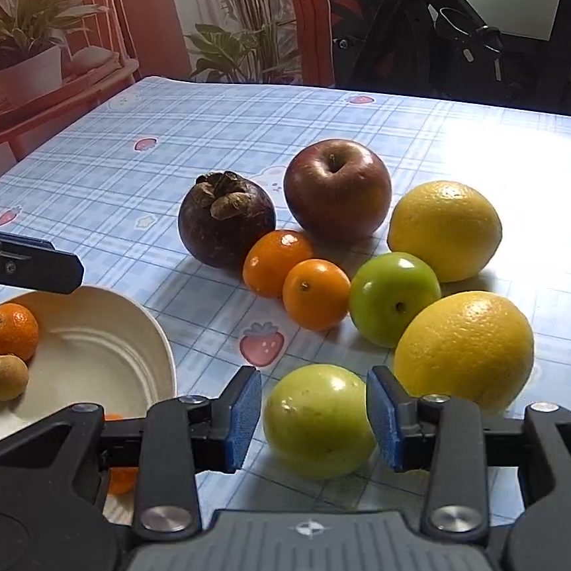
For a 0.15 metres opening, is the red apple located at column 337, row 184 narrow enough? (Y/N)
Y.

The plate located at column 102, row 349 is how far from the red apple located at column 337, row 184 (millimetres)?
167 millimetres.

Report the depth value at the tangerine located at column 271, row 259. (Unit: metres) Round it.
0.27 metres.

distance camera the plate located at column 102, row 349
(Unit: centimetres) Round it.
27 centimetres.

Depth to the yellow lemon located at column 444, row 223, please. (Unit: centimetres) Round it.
24 centimetres.

